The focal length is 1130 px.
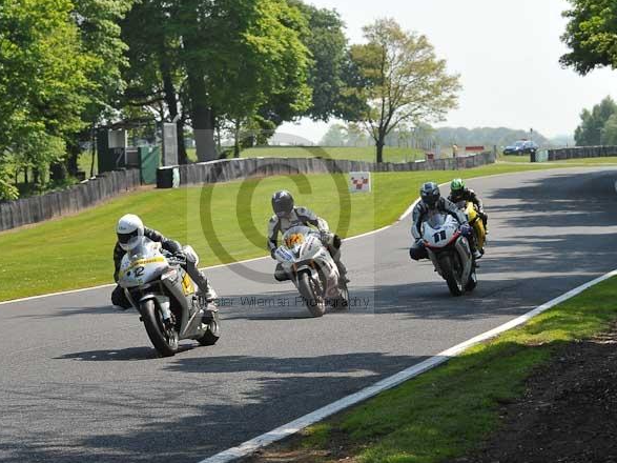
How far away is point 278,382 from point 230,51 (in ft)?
177

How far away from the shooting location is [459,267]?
17.0 metres

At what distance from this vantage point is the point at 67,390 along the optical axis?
10.3 metres

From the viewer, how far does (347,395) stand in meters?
9.69

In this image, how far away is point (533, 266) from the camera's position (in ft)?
69.9

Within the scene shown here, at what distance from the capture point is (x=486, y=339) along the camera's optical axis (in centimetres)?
1243

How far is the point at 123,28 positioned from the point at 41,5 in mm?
15995

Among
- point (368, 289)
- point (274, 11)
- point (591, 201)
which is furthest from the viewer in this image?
point (274, 11)

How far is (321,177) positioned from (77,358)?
160 ft

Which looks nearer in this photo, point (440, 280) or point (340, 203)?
point (440, 280)

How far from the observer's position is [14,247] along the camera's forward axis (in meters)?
35.5

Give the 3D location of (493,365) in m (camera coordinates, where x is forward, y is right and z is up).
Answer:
(10.58, 1.72, -1.25)

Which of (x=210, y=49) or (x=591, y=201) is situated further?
(x=210, y=49)

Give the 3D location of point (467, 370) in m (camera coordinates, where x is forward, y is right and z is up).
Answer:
(10.38, 1.45, -1.27)

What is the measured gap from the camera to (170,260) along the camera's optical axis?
12.4m

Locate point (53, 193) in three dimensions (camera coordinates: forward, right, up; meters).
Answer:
(42.79, -9.73, 1.46)

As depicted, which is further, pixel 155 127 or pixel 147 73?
pixel 155 127

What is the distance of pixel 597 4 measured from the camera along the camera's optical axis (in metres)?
48.7

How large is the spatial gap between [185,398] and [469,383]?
2.44m

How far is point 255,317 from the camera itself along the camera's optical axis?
15.6 m

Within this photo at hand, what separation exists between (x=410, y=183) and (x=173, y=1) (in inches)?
729

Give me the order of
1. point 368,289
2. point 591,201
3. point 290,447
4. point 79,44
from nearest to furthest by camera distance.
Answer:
point 290,447
point 368,289
point 591,201
point 79,44

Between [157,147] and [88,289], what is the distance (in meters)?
32.8
